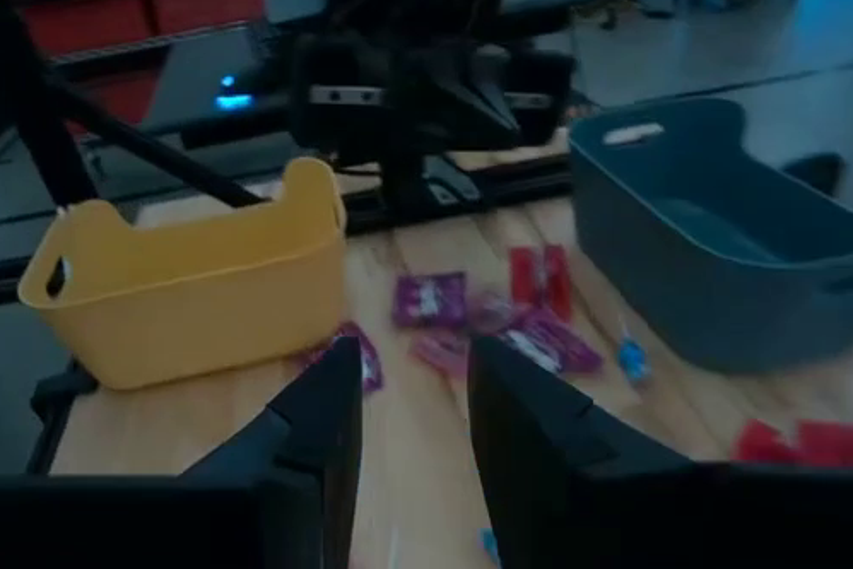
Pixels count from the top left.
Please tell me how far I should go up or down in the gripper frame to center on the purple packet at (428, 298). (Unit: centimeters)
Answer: Down by 16.3 centimeters
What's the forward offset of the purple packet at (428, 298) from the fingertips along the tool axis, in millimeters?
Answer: 392 millimeters
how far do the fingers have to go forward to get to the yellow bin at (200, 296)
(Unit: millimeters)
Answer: 303 millimeters
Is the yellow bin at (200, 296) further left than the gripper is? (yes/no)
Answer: Yes
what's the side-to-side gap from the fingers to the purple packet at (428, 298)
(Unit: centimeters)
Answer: Right by 6.1 centimeters
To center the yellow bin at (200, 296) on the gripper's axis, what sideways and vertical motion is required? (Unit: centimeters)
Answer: Left by 13.0 centimeters, down by 12.2 centimeters
